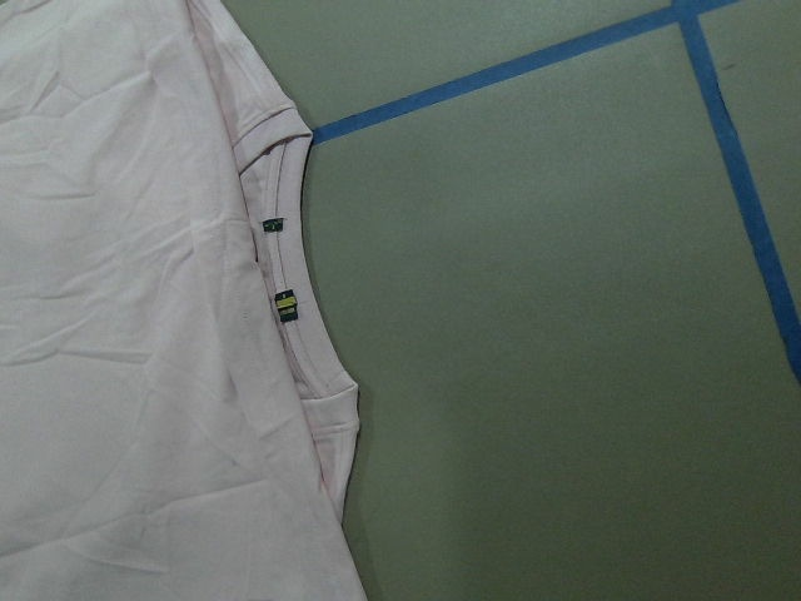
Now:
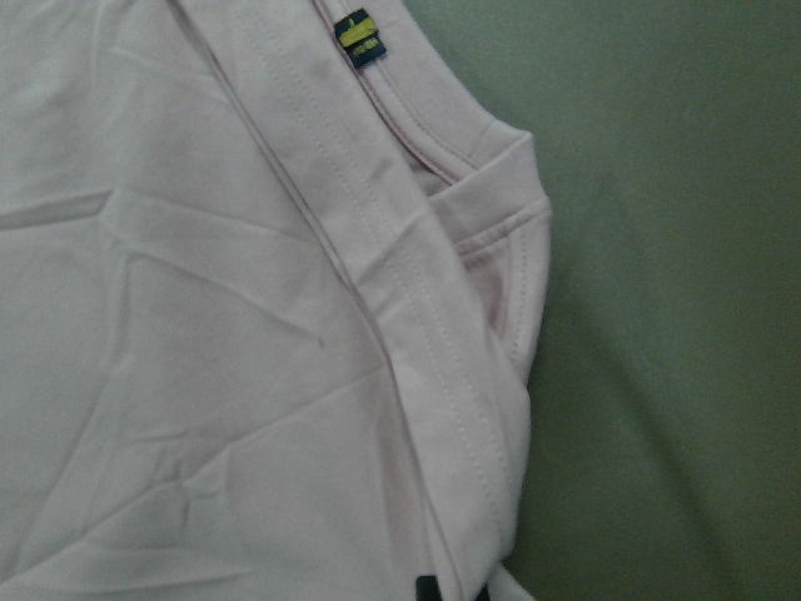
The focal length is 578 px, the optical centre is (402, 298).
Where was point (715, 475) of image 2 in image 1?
out of view
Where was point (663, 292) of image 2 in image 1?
[408, 535]
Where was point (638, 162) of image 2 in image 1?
[409, 456]
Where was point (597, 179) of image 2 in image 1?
[385, 461]
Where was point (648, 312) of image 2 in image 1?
[398, 545]
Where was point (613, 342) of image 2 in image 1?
[376, 557]
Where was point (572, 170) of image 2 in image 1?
[373, 452]
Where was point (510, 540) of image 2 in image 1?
out of view
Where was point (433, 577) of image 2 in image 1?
out of view
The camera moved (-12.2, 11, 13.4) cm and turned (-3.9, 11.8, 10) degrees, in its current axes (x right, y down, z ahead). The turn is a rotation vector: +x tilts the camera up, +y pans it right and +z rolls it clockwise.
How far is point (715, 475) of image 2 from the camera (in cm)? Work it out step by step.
Match in image 1: out of view, so can't triangulate
Depth by eye ≈ 17.8 cm
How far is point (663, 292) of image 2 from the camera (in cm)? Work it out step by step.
Match in image 1: (408, 535)
Lens distortion: small
Corrected for the turn = (408, 535) rotated by (3.9, -11.8, -10) degrees = (327, 499)
Disparity in x = 327 − 663 = -336 px
Pixels from centre = 327 − 402 = -75 px
Depth = (focal length × move right − pixels from centre × move ahead) / disparity = (578 × (-12.2) − (-75) × 13.4) / (-336) = (-7051.6 − (-1005)) / (-336) = -6046.6 / (-336) = 18.0 cm
